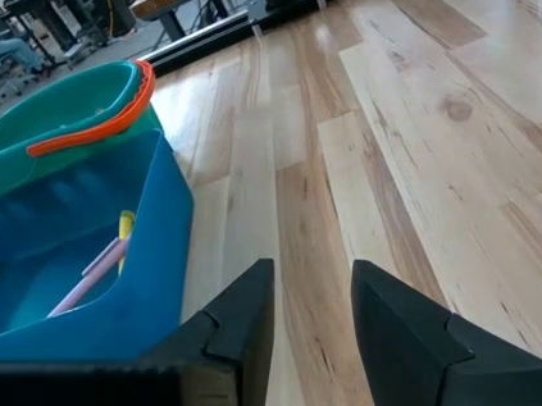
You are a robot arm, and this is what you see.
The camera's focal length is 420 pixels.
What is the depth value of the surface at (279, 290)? roughly 25.9 centimetres
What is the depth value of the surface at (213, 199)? roughly 36.6 centimetres
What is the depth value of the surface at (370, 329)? roughly 8.7 centimetres
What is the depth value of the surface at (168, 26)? roughly 171.3 centimetres
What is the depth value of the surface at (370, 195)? roughly 28.7 centimetres
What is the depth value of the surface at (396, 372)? roughly 7.3 centimetres
